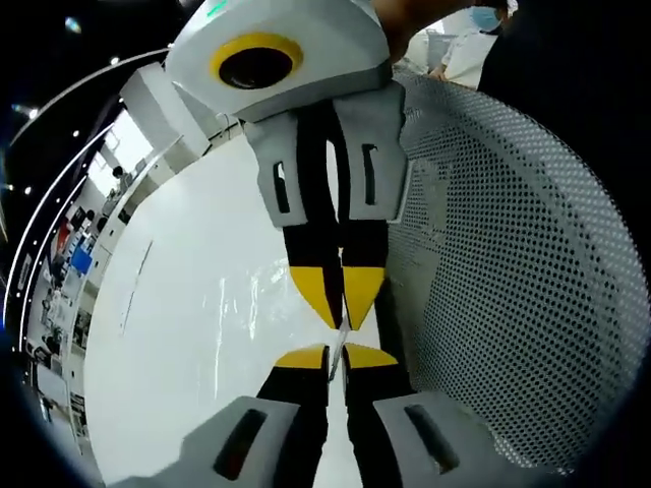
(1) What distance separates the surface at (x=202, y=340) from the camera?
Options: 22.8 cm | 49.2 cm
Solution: 22.8 cm
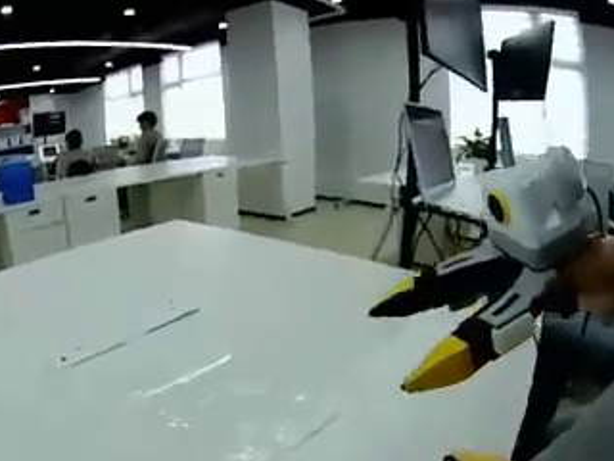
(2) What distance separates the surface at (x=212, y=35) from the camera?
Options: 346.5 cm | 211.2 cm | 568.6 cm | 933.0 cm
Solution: 568.6 cm
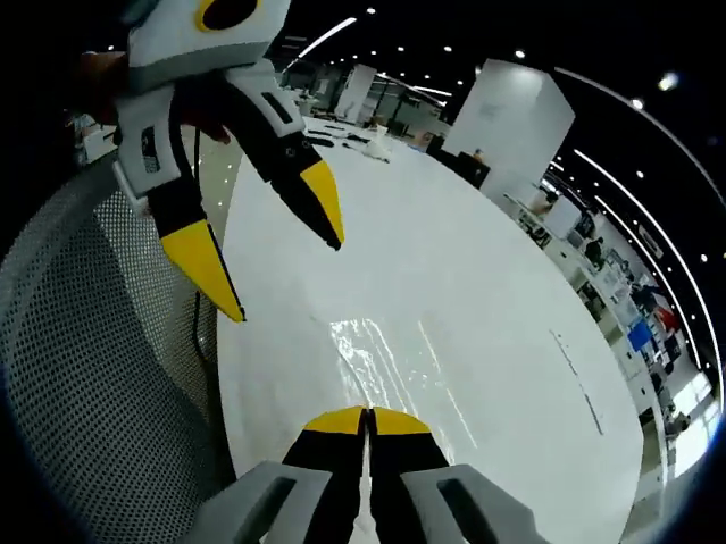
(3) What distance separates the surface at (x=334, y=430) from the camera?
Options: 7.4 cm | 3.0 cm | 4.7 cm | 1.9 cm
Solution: 7.4 cm
